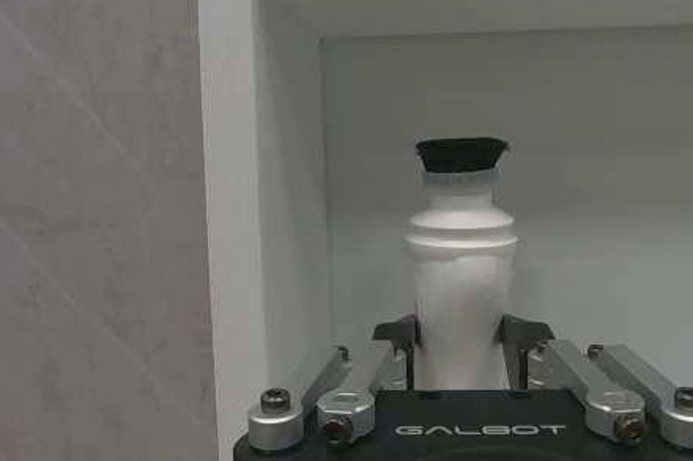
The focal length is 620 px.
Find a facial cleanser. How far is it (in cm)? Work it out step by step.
Location: (459, 282)
Opposite edges: (415, 263), (512, 263)
Apparent size = 512 - 415 = 97 px
Actual size ≈ 3.4 cm
Depth = focal length · actual size / apparent size = 620 · 3.4 / 97 = 21.7 cm
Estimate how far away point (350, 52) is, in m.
0.28
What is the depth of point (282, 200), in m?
0.21
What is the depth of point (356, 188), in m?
0.28
